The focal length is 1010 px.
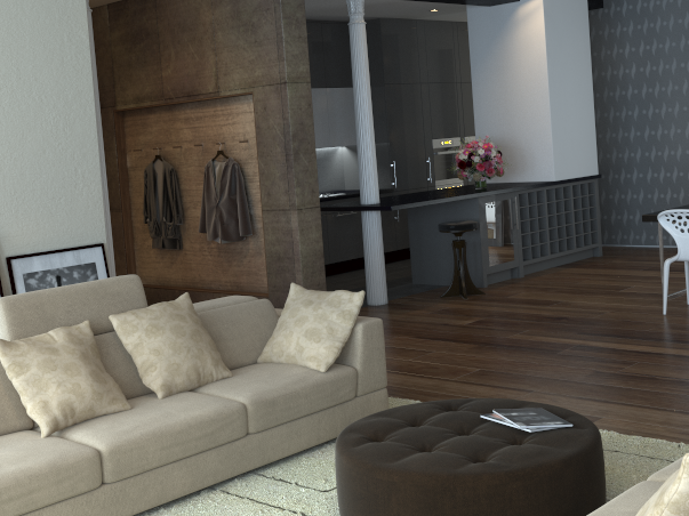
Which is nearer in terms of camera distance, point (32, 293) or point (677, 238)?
point (32, 293)

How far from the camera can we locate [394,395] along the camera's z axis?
615cm

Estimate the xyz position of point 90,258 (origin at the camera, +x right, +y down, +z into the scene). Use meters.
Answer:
(-1.66, 0.00, 6.61)

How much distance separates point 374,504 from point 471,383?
2.63 meters

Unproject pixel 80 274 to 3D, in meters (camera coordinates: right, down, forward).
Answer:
(-1.71, 0.11, 6.55)

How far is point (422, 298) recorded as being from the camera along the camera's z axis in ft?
31.6

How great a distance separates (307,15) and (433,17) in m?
1.98

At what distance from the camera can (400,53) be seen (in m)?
12.4

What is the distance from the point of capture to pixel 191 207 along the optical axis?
9.09 metres

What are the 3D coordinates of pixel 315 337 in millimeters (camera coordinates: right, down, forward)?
(-149, 408, 5279)

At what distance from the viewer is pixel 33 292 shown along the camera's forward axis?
4761 millimetres

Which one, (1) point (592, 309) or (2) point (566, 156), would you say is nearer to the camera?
(1) point (592, 309)

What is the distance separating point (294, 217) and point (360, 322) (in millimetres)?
2811

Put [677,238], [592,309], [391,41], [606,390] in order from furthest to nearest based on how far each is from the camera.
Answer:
1. [391,41]
2. [592,309]
3. [677,238]
4. [606,390]

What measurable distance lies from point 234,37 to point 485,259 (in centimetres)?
342

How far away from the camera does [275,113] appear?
8.03m

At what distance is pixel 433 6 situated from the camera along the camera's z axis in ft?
37.6

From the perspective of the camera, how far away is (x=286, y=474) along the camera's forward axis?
4.79m

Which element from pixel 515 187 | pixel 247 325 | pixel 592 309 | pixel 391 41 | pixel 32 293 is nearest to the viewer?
pixel 32 293

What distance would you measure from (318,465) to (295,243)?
3388 millimetres

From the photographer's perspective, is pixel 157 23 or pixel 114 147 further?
pixel 114 147

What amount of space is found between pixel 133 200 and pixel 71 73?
326cm

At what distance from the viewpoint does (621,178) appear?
40.3ft
